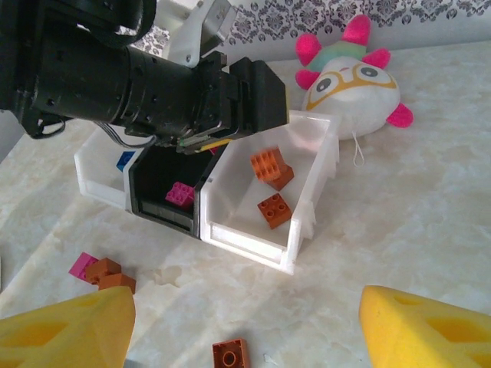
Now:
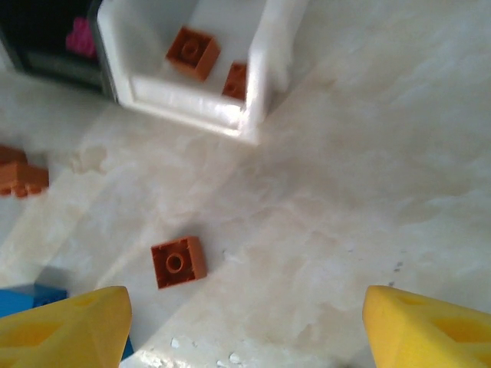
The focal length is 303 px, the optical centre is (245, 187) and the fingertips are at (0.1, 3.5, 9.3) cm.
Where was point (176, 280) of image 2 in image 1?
out of view
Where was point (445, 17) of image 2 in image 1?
[413, 198]
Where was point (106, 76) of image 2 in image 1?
[195, 222]
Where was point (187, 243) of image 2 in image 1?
[240, 343]
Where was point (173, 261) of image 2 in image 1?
[228, 357]
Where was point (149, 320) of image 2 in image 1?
out of view
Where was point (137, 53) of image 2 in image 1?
[218, 210]
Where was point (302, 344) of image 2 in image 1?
out of view
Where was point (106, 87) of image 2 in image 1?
[193, 228]
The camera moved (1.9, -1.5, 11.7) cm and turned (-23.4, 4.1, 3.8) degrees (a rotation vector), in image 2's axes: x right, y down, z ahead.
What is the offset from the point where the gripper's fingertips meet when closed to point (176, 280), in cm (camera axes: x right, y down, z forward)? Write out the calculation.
In image 1: out of view, so can't triangulate
Depth ~ 21.7 cm
Right of the camera ~ -5.0 cm
Down from the camera ~ 6.8 cm
Offset = (right, down, depth) - fingertips = (-5.0, 6.8, 21.7) - (0.1, 3.5, 9.3) = (-5.1, 3.3, 12.4) cm
Is that point where the fingertips would close? no
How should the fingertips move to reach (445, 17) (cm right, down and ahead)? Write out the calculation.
In image 1: (413, 198)
Lens distortion: small
Without the rotation = (413, 198) rotated by (23.4, -4.1, -3.8) degrees = (393, 59)
Parallax in x = 393 - 445 = -52 px
Pixels from centre = 393 - 245 = 148 px
Depth = (focal length * move right - pixels from centre * move ahead) / parallax = (303 * 1.9 - 148 * 11.7) / (-52) = (575.7 - 1731.6) / (-52) = -1155.9 / (-52) = 22.2 cm
Right of the camera ~ 14.9 cm
Down from the camera ~ -12.7 cm
Offset = (right, down, depth) - fingertips = (14.9, -12.7, 22.2) - (0.1, 3.5, 9.3) = (14.8, -16.2, 12.9) cm
Is that point where the fingertips would close? no
